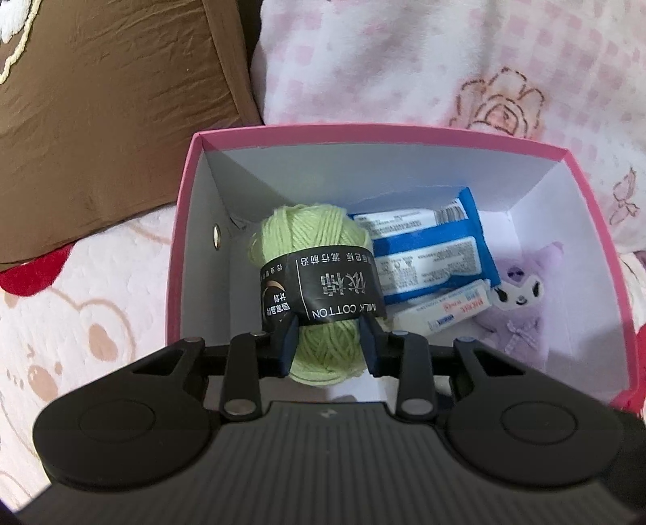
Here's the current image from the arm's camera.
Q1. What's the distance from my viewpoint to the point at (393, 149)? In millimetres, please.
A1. 163 millimetres

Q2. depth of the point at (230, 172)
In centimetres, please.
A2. 16.8 centimetres

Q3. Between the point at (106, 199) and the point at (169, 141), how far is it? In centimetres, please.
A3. 7.8 centimetres

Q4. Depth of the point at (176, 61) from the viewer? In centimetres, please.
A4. 13.6 centimetres

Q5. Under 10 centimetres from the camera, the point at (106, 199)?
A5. No

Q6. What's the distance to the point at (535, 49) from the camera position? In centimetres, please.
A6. 13.7 centimetres

